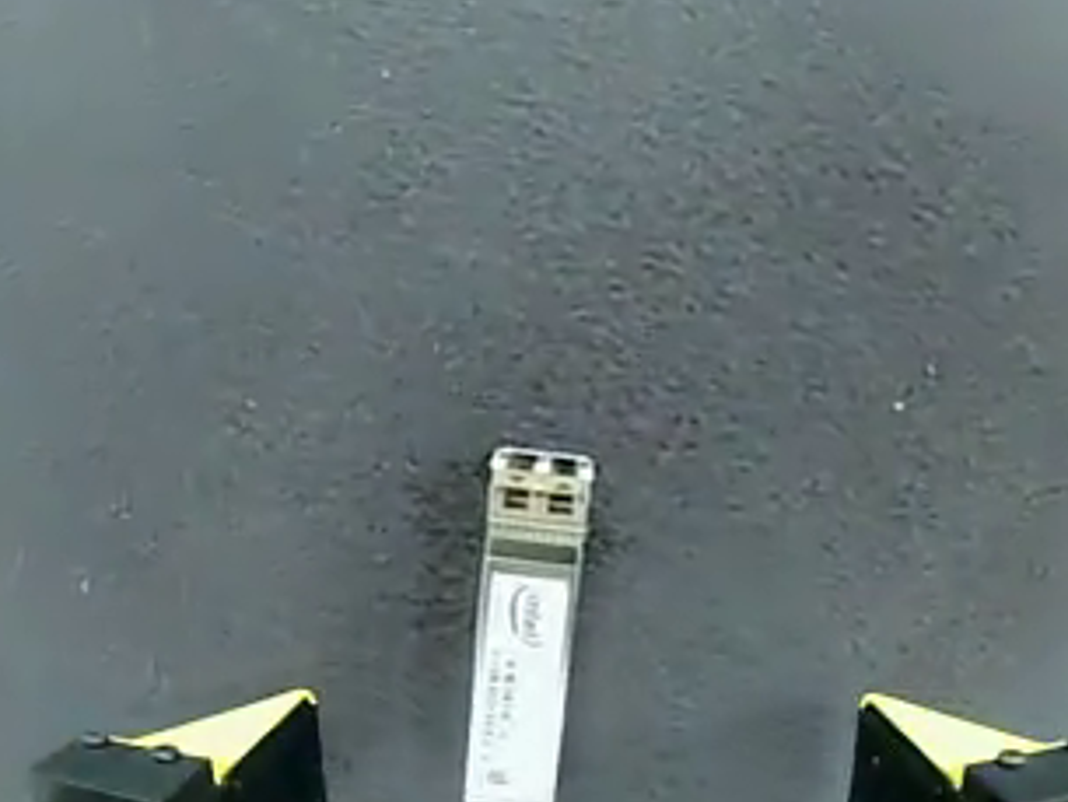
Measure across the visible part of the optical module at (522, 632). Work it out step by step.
True size: about 1.3 cm
Endpoints: (478, 629), (572, 637)
Size in the image = sqrt((572 - 478)^2 + (637 - 629)^2) = 94 px
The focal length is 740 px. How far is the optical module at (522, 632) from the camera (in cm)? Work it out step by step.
Depth = focal length * true size / size in the image = 740 * 1.3 / 94 = 10.2 cm
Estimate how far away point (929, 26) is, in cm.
10.8
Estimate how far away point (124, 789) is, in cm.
6.1
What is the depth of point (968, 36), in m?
0.108
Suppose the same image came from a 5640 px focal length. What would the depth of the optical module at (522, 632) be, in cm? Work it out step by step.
Depth = focal length * true size / size in the image = 5640 * 1.3 / 94 = 78.0 cm
